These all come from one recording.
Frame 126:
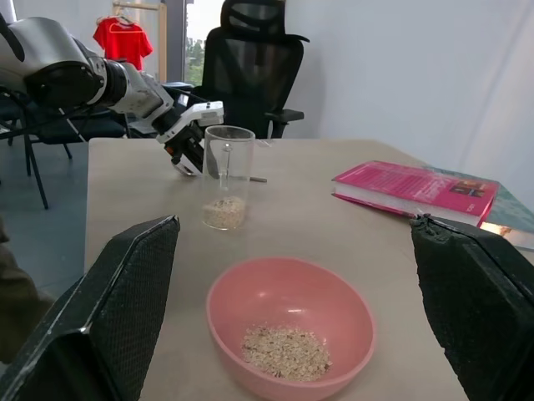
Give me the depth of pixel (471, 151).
914 millimeters.
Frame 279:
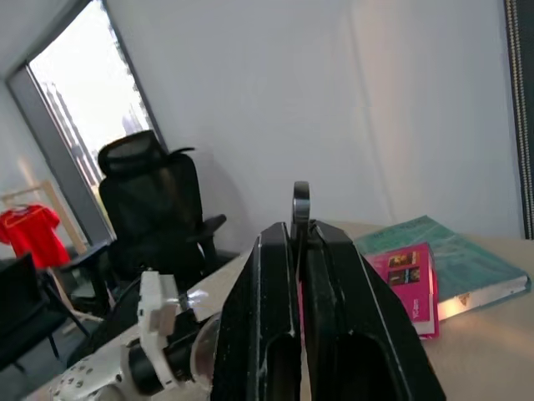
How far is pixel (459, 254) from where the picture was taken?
508 millimeters.
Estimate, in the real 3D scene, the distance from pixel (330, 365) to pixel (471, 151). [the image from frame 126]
881 millimeters.
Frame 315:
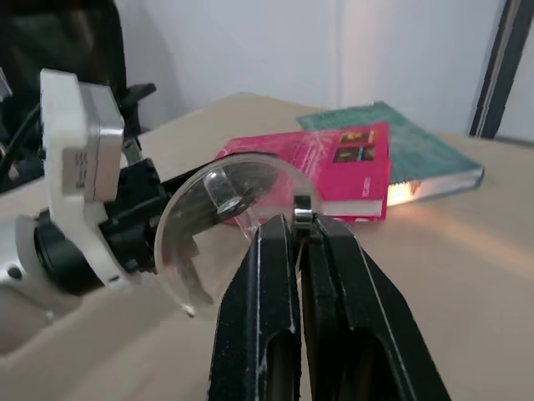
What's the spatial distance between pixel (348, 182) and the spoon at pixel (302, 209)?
271 millimeters.
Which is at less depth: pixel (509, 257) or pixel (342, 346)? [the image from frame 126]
Pixel (509, 257).
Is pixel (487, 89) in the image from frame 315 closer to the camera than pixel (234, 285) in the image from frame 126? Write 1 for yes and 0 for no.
0
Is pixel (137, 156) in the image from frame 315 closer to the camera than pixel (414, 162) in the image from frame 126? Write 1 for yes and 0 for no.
1
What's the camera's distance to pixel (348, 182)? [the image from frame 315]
340 millimeters.
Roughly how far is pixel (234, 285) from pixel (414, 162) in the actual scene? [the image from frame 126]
684 millimeters.
